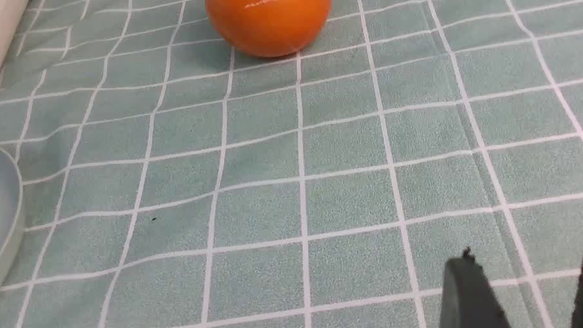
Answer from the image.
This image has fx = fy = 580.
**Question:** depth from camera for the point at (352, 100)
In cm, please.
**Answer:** 35.7 cm

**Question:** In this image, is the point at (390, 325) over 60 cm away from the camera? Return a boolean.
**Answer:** False

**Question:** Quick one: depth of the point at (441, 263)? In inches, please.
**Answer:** 10.3 in

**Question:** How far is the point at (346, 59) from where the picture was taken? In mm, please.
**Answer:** 390 mm

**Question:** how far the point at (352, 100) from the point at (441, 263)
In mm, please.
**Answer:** 131 mm

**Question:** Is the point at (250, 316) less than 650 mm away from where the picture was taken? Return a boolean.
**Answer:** True

